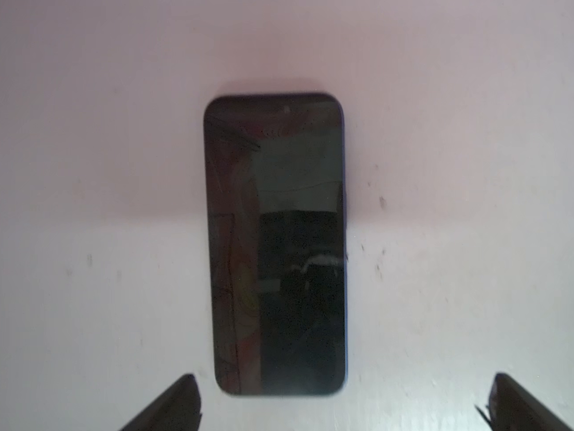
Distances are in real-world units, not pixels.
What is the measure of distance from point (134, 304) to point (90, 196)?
0.195 ft

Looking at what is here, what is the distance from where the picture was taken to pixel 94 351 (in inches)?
7.28

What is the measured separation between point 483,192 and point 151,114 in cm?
17.8

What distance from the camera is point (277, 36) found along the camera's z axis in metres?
0.160

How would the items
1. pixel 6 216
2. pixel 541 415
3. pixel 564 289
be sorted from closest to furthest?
pixel 541 415 < pixel 564 289 < pixel 6 216

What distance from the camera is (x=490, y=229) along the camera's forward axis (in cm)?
13.7

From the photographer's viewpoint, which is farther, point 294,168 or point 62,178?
point 62,178

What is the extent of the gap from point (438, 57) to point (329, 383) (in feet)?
0.549

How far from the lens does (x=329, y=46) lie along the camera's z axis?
155 mm

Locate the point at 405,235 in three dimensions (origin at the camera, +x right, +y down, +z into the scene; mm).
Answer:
(63, 10, 147)

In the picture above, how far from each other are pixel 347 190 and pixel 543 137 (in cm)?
10.3

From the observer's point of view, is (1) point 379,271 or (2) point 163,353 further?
(2) point 163,353

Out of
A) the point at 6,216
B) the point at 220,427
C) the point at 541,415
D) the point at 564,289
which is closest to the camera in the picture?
the point at 541,415

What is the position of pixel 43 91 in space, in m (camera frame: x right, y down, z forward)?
(-0.125, -0.061, 0.187)

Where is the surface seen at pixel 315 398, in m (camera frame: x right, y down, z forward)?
(0.017, 0.094, 0.160)

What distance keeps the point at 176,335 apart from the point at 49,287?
0.074 meters

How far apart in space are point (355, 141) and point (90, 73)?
0.144 m

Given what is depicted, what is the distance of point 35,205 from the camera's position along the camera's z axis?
7.47 inches

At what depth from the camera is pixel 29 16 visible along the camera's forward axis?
18.8 cm

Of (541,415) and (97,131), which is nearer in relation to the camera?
(541,415)

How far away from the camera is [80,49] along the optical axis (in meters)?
0.183

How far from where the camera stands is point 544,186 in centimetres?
13.1

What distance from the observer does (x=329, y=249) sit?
0.149 m
